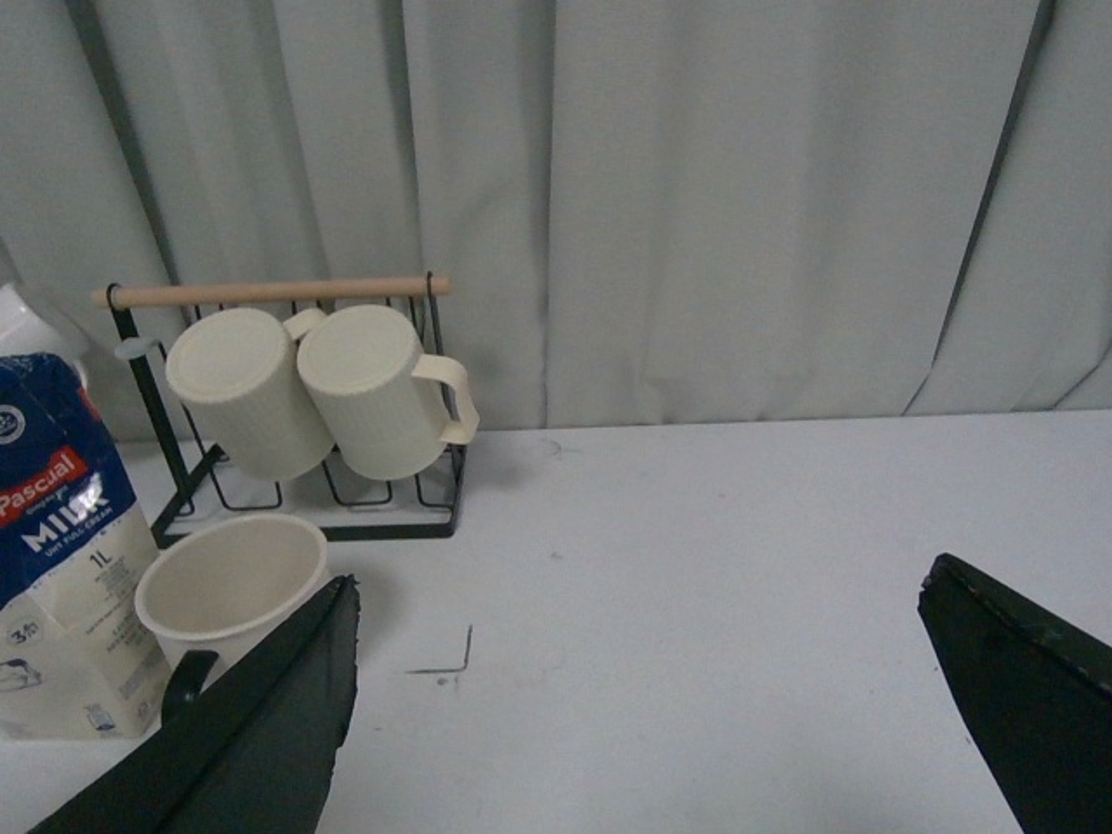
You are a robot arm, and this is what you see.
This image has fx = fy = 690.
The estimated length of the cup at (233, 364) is 5 in.
